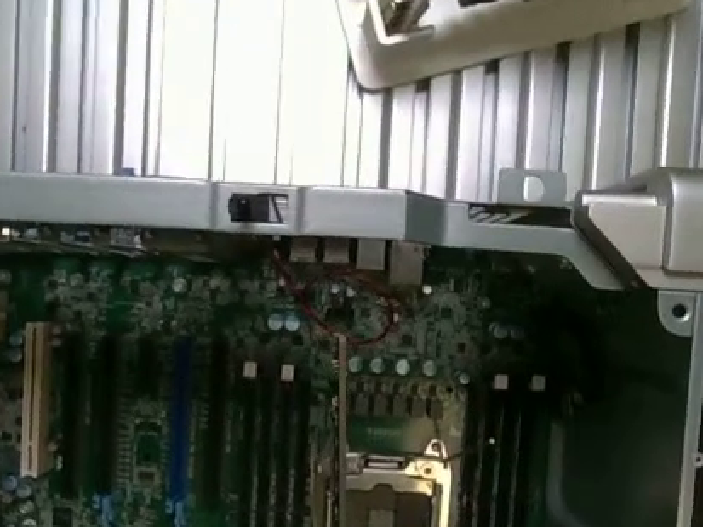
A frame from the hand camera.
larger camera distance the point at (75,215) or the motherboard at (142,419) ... The motherboard at (142,419)
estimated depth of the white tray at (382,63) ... 39.6 cm
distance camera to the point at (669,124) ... 41.7 cm
